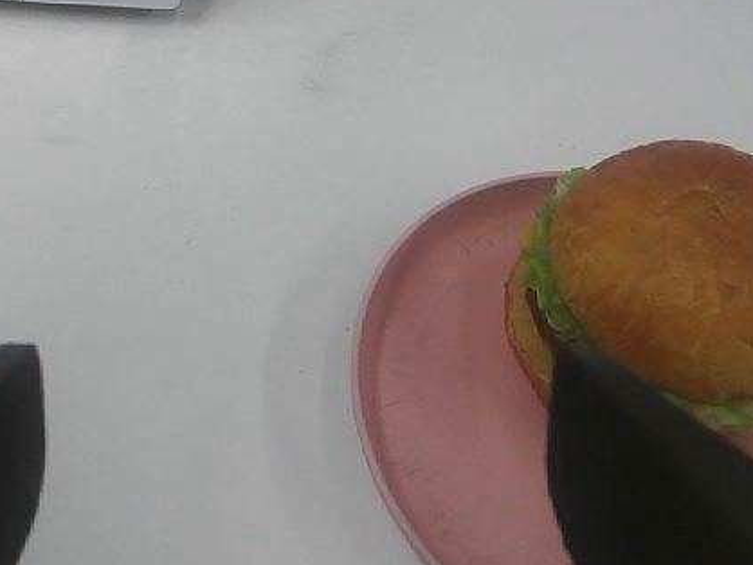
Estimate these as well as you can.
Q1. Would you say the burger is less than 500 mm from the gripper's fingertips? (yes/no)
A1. yes

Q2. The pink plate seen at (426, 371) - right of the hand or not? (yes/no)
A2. yes

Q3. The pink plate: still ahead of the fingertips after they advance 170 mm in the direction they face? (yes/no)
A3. yes

